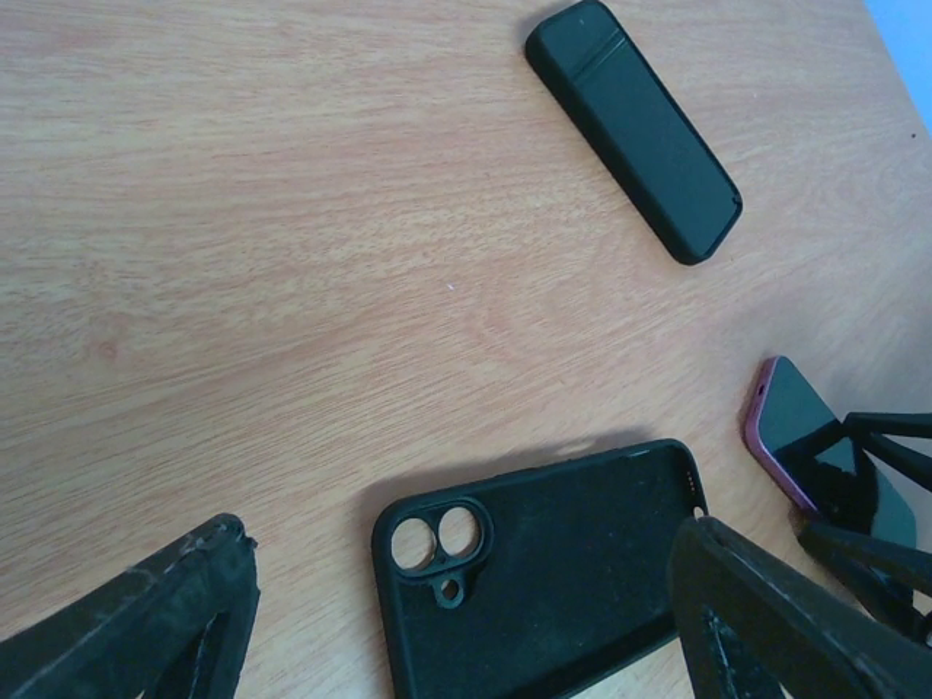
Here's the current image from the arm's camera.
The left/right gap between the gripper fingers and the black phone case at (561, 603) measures 35 millimetres right.
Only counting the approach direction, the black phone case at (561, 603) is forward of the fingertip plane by 76 millimetres.
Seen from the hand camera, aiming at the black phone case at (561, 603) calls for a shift down.
